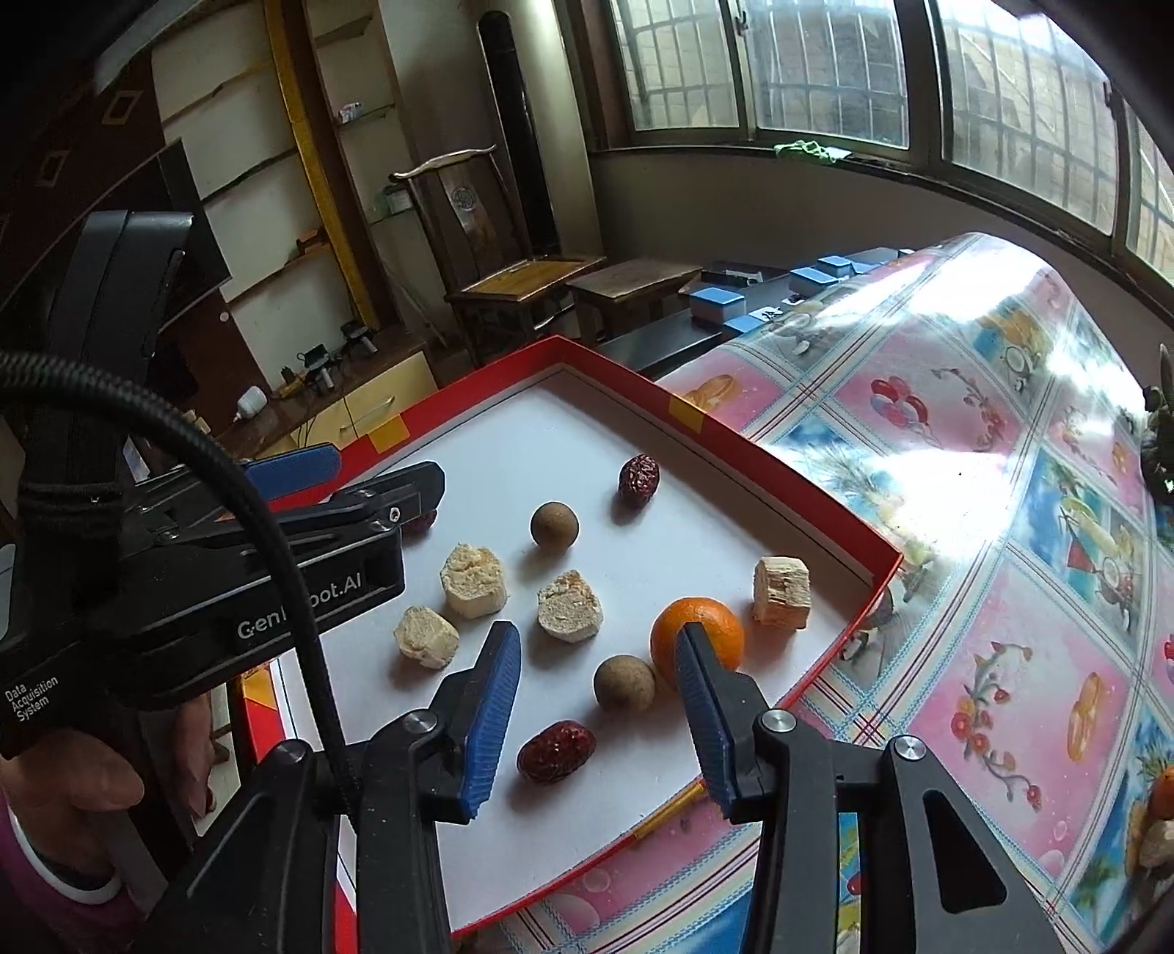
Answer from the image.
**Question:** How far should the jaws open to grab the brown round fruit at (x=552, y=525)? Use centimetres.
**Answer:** I'd say 2.1 centimetres.

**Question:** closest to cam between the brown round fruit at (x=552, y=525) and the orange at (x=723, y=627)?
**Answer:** The orange is the nearer one.

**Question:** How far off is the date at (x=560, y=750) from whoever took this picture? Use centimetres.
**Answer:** The date at (x=560, y=750) sits about 13.6 centimetres away.

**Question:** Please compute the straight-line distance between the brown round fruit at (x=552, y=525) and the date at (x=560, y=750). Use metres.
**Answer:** It comes to 0.095 metres.

